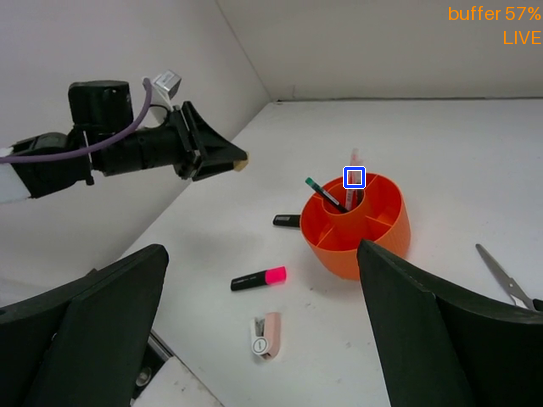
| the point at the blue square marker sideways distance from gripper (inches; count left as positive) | -4.5 |
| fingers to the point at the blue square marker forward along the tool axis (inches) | 9.3 |
